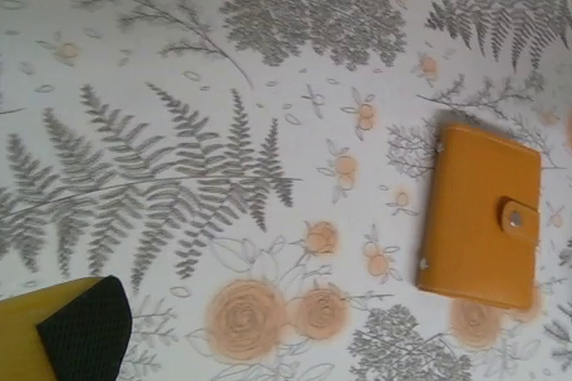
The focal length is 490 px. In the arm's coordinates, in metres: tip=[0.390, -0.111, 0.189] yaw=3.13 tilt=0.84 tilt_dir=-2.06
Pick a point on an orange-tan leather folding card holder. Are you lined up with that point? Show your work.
Orange-tan leather folding card holder: pixel (482, 227)
Going straight down, the gripper lands at: (204, 273)
Offset right in the image ≈ 0.159 m
Offset up in the image ≈ 0.023 m
Image right, in the arm's axes = (cos(yaw), sin(yaw)) = (cos(3.13), sin(3.13)) = (-1.000, 0.012)
Image up, in the arm's axes = (-sin(yaw), cos(yaw)) = (-0.012, -1.000)
Move = offset right · image right + offset up · image up = 0.159 · (-1.000, 0.012) + 0.023 · (-0.012, -1.000) = (-0.159, -0.021) m
Target = tip + move = (0.390, -0.111) + (-0.159, -0.021) = (0.231, -0.132) m
Distance to move = √((-0.159)² + (-0.021)²) = 0.160 m
Lined up (within 0.02 m)? 0.160 ≥ 0.02, so no
